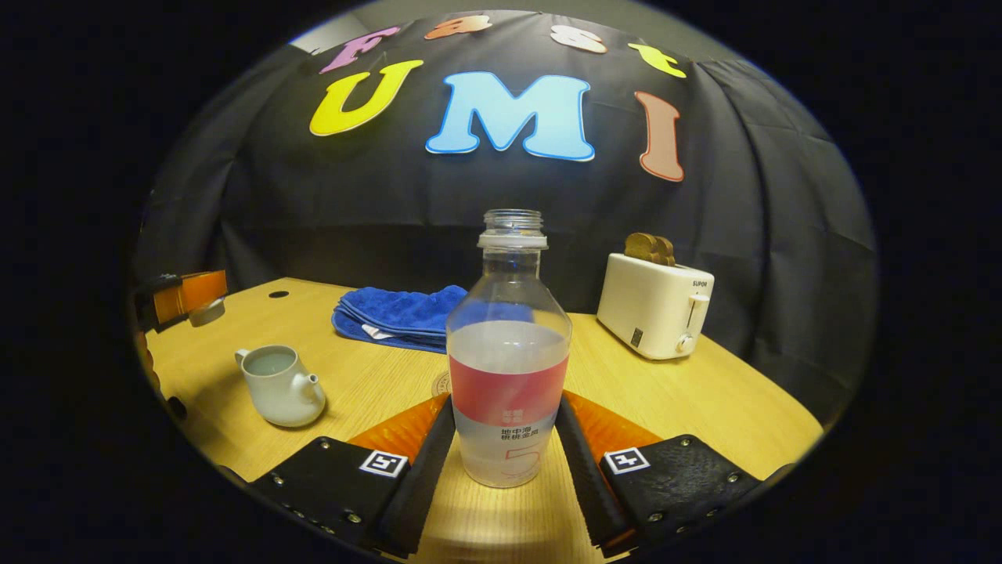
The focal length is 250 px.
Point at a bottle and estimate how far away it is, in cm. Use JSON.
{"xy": [510, 322], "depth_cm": 8.9}
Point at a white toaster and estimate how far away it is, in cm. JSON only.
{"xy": [655, 294], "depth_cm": 31.9}
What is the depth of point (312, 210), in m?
0.472
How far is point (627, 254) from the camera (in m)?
0.434
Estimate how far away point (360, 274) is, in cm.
53.5
